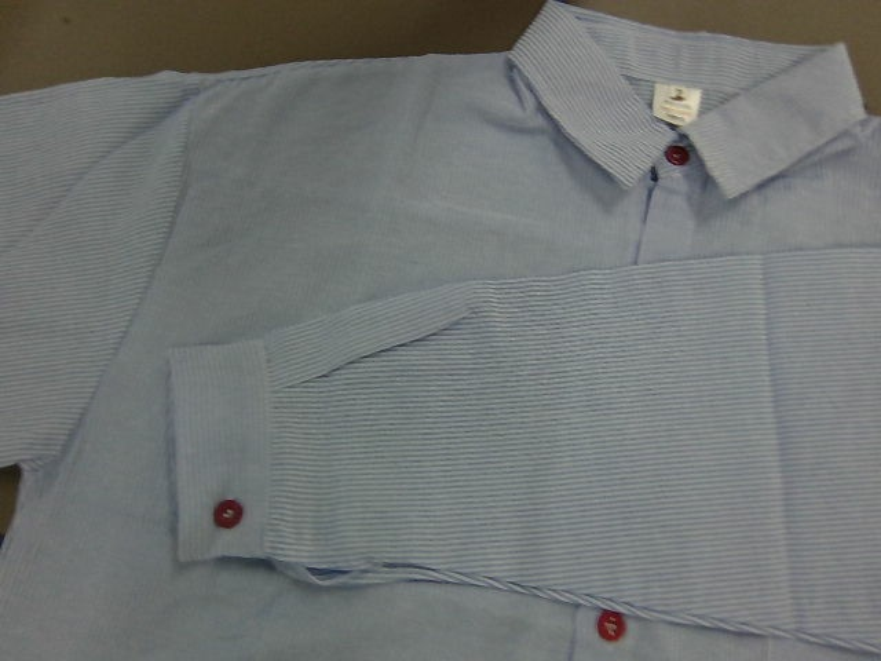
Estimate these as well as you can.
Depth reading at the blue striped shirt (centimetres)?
31.6 centimetres
